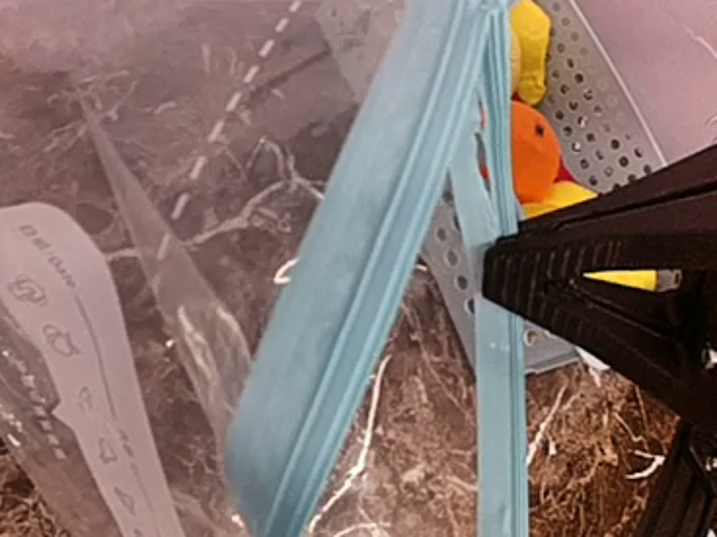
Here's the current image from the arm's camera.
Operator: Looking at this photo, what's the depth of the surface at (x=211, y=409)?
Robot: 285 millimeters.
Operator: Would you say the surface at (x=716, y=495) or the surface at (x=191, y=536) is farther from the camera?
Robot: The surface at (x=716, y=495).
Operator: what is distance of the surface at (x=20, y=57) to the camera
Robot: 295 millimeters.
